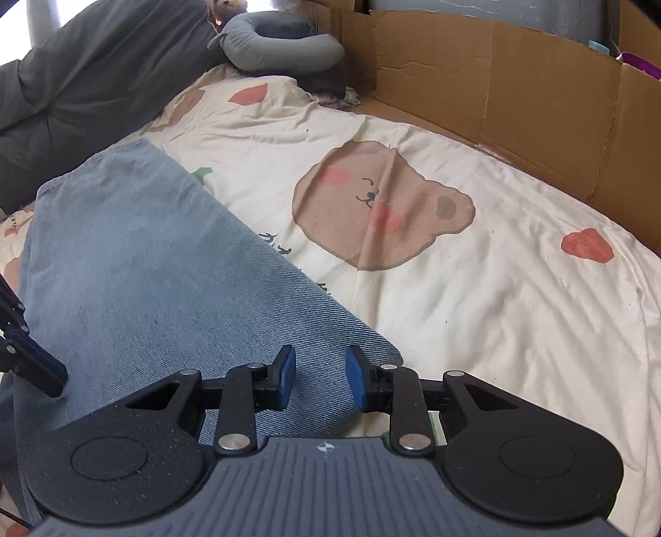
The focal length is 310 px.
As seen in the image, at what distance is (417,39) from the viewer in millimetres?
416

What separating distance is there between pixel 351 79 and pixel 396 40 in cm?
19.2

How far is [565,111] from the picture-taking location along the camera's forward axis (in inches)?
10.16

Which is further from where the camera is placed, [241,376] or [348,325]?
[348,325]

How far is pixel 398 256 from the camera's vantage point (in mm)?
238

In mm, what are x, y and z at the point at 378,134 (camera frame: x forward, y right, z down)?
(393, 67, -206)

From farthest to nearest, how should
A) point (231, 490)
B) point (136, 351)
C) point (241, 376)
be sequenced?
point (136, 351) → point (241, 376) → point (231, 490)

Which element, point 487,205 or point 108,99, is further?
point 108,99

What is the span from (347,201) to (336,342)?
0.578 feet

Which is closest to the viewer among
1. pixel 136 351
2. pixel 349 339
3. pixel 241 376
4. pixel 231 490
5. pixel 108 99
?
pixel 231 490

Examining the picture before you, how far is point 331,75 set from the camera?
1.795 feet

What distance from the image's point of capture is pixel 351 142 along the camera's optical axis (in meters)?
0.377

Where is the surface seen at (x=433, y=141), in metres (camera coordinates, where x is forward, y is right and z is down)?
(0.382, 0.145, -0.195)

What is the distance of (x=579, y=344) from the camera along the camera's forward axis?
169 mm

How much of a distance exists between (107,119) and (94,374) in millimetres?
651

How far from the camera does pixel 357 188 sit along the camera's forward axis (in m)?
0.305

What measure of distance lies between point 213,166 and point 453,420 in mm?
397

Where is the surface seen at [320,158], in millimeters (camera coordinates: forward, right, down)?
(351, -13, -147)

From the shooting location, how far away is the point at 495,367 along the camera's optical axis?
170 mm

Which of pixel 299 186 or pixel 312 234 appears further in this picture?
pixel 299 186

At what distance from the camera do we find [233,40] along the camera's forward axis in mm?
487

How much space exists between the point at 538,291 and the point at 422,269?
0.329 ft

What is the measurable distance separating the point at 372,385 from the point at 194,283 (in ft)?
0.562
